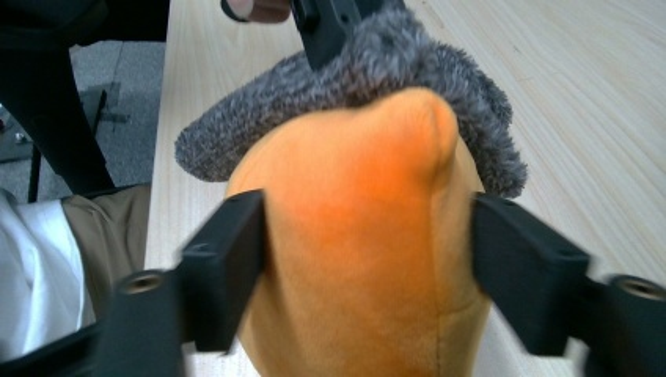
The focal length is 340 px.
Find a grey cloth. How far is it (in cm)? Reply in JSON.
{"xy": [391, 58], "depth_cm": 10.8}
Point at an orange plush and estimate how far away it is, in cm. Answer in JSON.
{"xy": [368, 308], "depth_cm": 8.3}
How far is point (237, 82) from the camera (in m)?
0.31
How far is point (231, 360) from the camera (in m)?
0.18
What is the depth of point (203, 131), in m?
0.14
